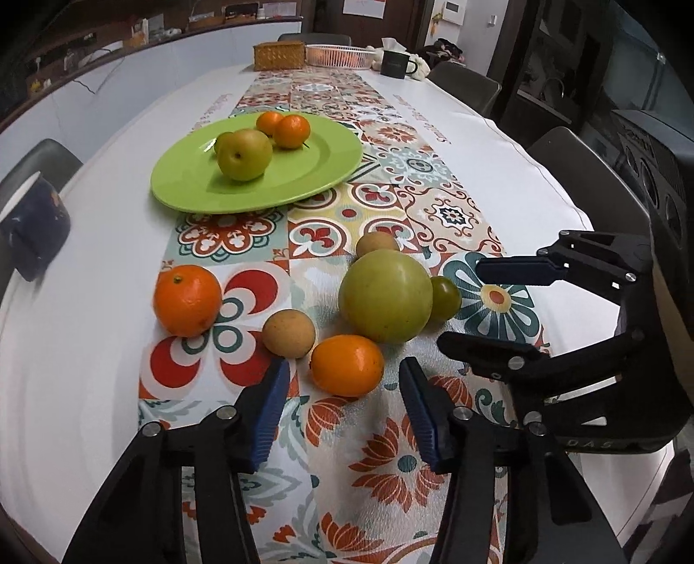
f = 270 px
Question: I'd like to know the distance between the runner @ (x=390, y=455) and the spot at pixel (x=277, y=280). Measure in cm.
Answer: about 12.4 cm

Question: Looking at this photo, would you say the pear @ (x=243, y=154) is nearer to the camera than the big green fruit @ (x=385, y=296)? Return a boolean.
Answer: false

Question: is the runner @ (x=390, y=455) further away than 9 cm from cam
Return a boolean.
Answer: true

